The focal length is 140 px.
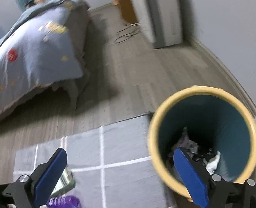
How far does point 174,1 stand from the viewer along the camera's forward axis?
648mm

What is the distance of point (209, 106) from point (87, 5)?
2.215m

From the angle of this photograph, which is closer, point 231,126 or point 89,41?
point 231,126

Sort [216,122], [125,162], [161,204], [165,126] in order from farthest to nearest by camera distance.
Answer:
[216,122] → [165,126] → [125,162] → [161,204]

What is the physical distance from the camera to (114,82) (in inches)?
31.70

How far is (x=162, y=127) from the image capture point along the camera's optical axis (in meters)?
0.306

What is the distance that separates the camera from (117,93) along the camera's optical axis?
0.743 m

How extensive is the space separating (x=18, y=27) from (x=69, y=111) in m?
0.648

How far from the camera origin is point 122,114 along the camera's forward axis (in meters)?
0.653

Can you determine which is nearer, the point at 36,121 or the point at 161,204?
the point at 161,204

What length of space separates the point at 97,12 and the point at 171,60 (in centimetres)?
227.1

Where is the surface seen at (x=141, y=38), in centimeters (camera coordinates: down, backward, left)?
(-54.2, -105.9, -11.6)

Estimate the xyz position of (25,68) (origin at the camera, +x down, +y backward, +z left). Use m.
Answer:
(-0.198, -0.565, 0.529)

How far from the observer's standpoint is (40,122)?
2.549 ft

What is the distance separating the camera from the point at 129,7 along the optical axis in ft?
3.843

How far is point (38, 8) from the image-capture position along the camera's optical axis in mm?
547

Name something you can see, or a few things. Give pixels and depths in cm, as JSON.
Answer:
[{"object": "yellow-rimmed teal bin", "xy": [203, 91], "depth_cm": 30.5}, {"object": "white tissue", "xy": [214, 161], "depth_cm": 37.1}]

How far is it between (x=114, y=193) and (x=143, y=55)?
2.778ft
